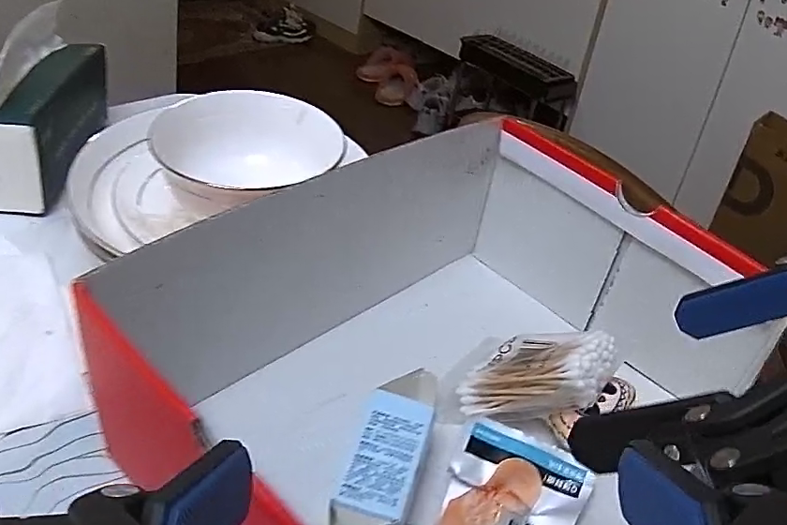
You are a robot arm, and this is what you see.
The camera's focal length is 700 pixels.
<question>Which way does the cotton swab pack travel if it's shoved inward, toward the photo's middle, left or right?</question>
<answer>Left.</answer>
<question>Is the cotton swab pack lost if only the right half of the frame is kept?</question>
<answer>No.</answer>
